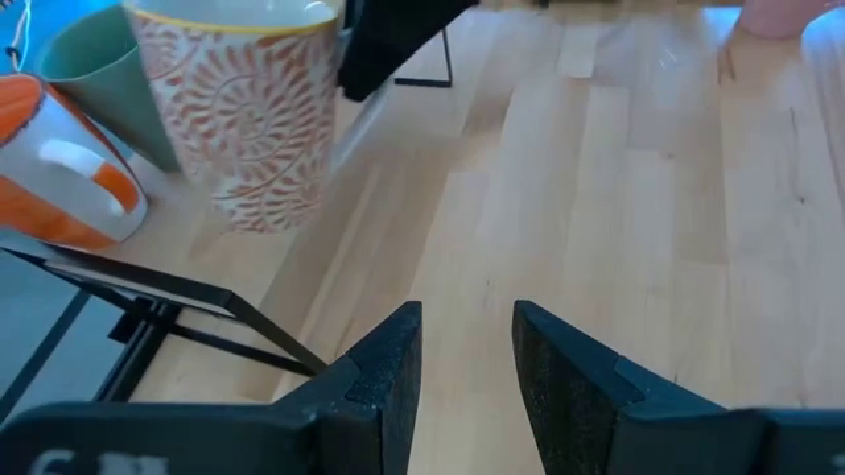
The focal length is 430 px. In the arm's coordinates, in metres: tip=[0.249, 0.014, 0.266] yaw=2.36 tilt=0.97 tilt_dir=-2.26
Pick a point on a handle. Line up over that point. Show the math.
Handle: pixel (60, 152)
Spot straight below the gripper: (488, 467)
Offset right in the picture ≈ -0.238 m
Offset up in the picture ≈ 0.142 m
Picture right, in the arm's axes = (cos(yaw), sin(yaw)) = (cos(2.36), sin(2.36)) = (-0.710, 0.704)
Picture up, in the arm's axes = (-sin(yaw), cos(yaw)) = (-0.704, -0.710)
Move = offset right × picture right + offset up × picture up = -0.238 × (-0.710, 0.704) + 0.142 × (-0.704, -0.710) = (0.069, -0.268) m
Target = tip + move = (0.249, 0.014) + (0.069, -0.268) = (0.318, -0.254) m
Length of the move = √(0.069² + (-0.268)²) = 0.277 m
Already lined up (within 0.02 m)? 0.277 ≥ 0.02, so no
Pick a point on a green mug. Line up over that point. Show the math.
Green mug: pixel (98, 85)
Spot straight below the gripper: (488, 467)
Offset right in the picture ≈ -0.232 m
Offset up in the picture ≈ 0.195 m
Picture right, in the arm's axes = (cos(yaw), sin(yaw)) = (cos(2.36), sin(2.36)) = (-0.710, 0.704)
Picture up, in the arm's axes = (-sin(yaw), cos(yaw)) = (-0.704, -0.710)
Move = offset right × picture right + offset up × picture up = -0.232 × (-0.710, 0.704) + 0.195 × (-0.704, -0.710) = (0.027, -0.302) m
Target = tip + move = (0.249, 0.014) + (0.027, -0.302) = (0.276, -0.288) m
Length of the move = √(0.027² + (-0.302)²) = 0.303 m
Already lined up (within 0.02 m)? 0.303 ≥ 0.02, so no
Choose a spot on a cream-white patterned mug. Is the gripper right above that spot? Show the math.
Cream-white patterned mug: pixel (235, 54)
Spot straight below the gripper: (488, 467)
Offset right in the picture ≈ -0.083 m
Offset up in the picture ≈ 0.108 m
Picture right, in the arm's axes = (cos(yaw), sin(yaw)) = (cos(2.36), sin(2.36)) = (-0.710, 0.704)
Picture up, in the arm's axes = (-sin(yaw), cos(yaw)) = (-0.704, -0.710)
Move = offset right × picture right + offset up × picture up = -0.083 × (-0.710, 0.704) + 0.108 × (-0.704, -0.710) = (-0.017, -0.135) m
Target = tip + move = (0.249, 0.014) + (-0.017, -0.135) = (0.232, -0.121) m
Length of the move = √((-0.017)² + (-0.135)²) = 0.136 m
Lined up (within 0.02 m)? 0.136 ≥ 0.02, so no
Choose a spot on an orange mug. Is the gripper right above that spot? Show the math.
Orange mug: pixel (71, 195)
Spot straight below the gripper: (488, 467)
Offset right in the picture ≈ -0.251 m
Offset up in the picture ≈ 0.133 m
Picture right, in the arm's axes = (cos(yaw), sin(yaw)) = (cos(2.36), sin(2.36)) = (-0.710, 0.704)
Picture up, in the arm's axes = (-sin(yaw), cos(yaw)) = (-0.704, -0.710)
Move = offset right × picture right + offset up × picture up = -0.251 × (-0.710, 0.704) + 0.133 × (-0.704, -0.710) = (0.085, -0.271) m
Target = tip + move = (0.249, 0.014) + (0.085, -0.271) = (0.334, -0.257) m
Length of the move = √(0.085² + (-0.271)²) = 0.284 m
Lined up (within 0.02 m)? 0.284 ≥ 0.02, so no
